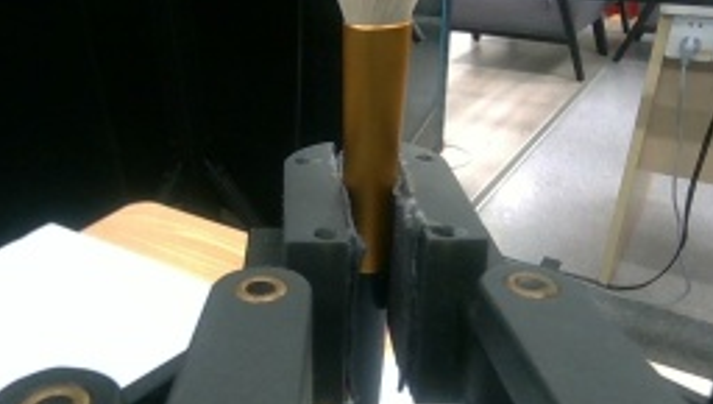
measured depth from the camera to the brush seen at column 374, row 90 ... 0.1 m
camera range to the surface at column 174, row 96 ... 1.4 m
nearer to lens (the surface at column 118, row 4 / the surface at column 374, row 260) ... the surface at column 374, row 260
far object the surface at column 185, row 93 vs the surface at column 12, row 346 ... the surface at column 185, row 93
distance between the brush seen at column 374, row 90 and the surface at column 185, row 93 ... 1.4 m
